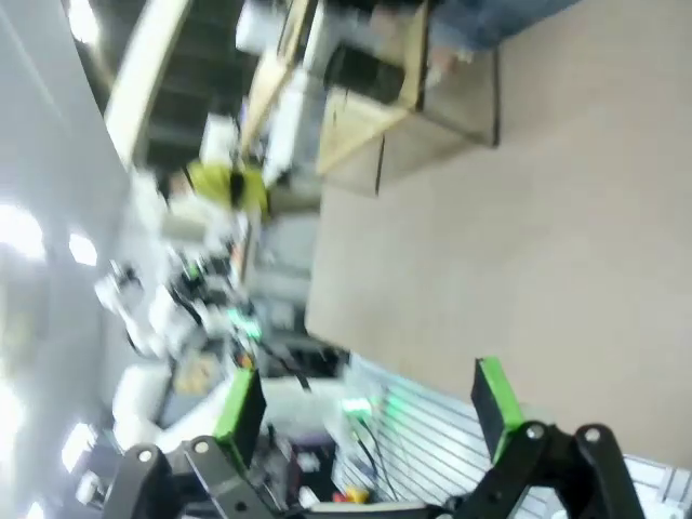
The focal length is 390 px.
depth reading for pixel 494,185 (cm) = 56.4
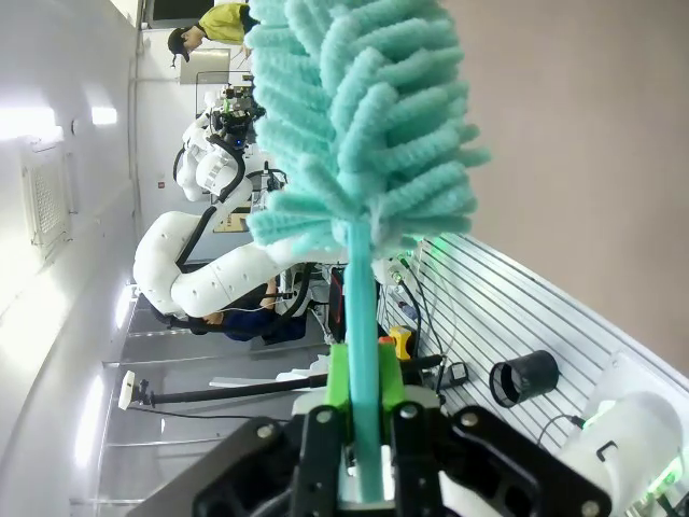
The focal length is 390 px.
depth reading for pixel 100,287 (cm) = 337.2
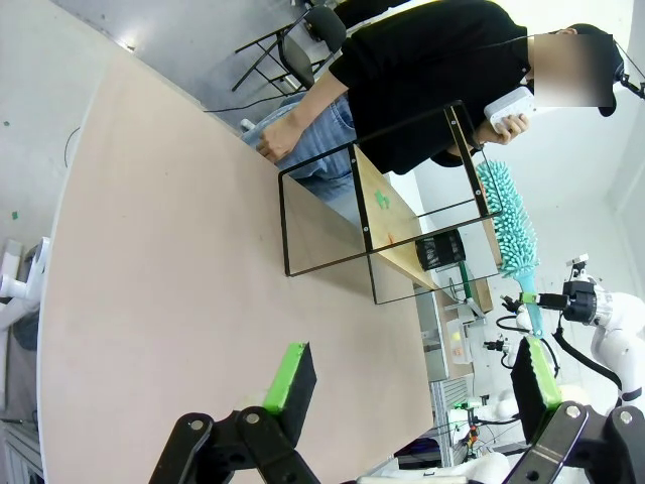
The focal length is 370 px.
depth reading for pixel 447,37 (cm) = 73.6
